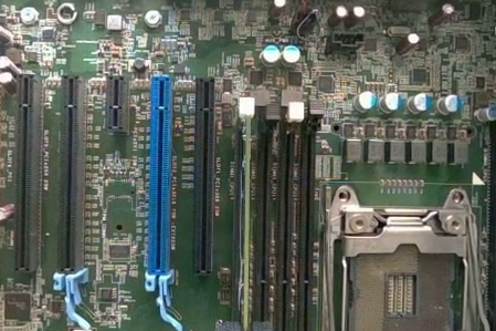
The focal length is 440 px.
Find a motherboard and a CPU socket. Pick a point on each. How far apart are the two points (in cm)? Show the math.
Motherboard: at (164, 167), depth: about 20.0 cm
CPU socket: at (407, 320), depth: about 20.7 cm
Offset in the image plane: about 13.6 cm
Depth offset = 20.7 - 20.0 = 0.7 cm
Total distance = sqrt(offset in the image plane^2 + depth offset^2) = sqrt(13.6^2 + 0.7^2) = 13.6 cm
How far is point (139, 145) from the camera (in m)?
0.206
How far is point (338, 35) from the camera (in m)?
0.202
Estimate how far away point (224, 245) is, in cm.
20.6
